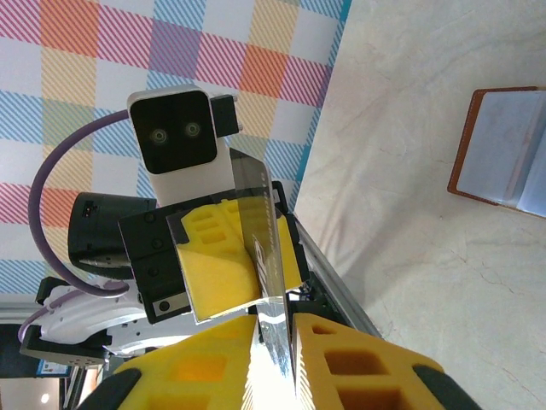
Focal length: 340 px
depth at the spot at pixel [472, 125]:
33 centimeters
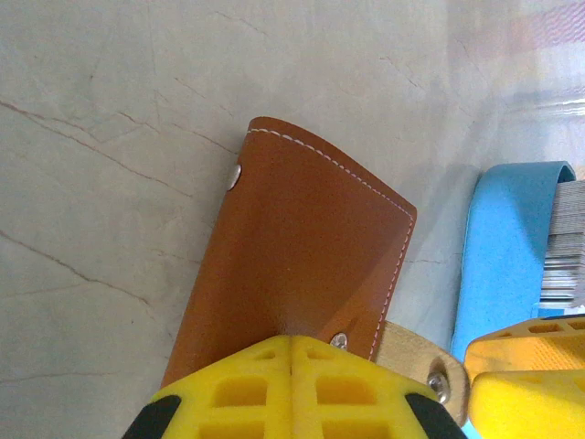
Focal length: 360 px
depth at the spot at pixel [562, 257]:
19 centimeters
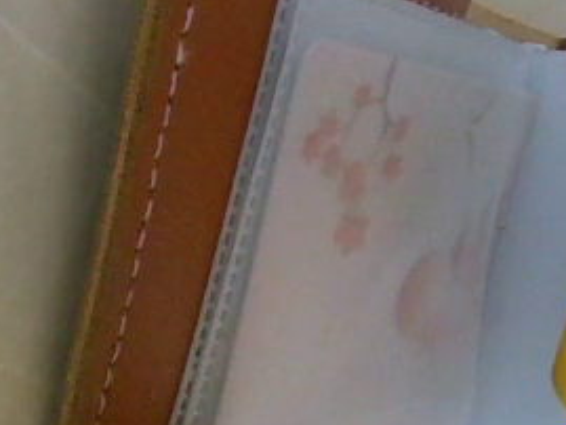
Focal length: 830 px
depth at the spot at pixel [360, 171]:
10 centimeters
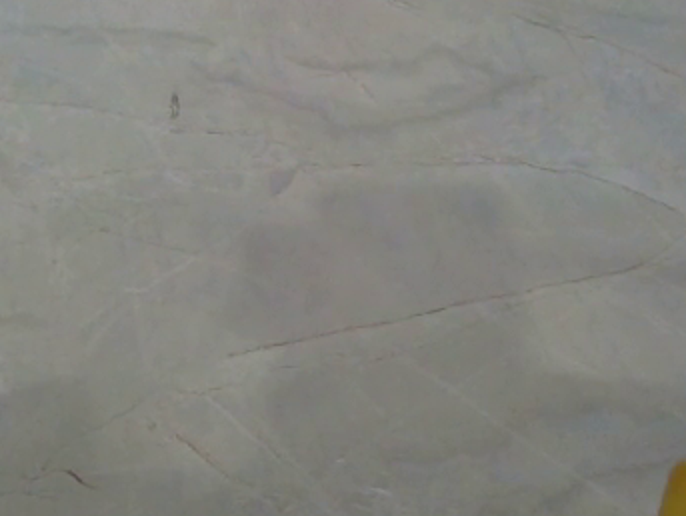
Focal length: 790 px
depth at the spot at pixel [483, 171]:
21 centimeters
